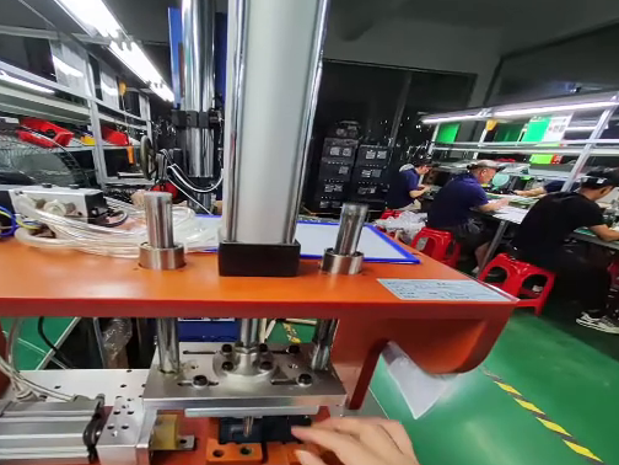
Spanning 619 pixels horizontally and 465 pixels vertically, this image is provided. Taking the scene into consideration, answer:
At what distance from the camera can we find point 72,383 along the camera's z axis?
408 millimetres

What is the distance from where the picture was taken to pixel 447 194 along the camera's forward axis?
3.423m

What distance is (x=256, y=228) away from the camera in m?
0.239

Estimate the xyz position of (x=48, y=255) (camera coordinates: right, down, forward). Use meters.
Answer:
(-0.178, 0.019, 0.252)

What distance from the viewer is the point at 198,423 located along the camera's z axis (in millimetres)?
337

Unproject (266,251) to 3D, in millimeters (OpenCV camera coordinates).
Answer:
(-26, 15, 237)

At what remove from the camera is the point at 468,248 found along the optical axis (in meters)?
3.511

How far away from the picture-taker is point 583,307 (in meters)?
2.826

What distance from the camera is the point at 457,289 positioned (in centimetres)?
24.8

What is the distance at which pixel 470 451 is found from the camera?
4.305 feet

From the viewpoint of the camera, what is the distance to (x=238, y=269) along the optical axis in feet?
0.776
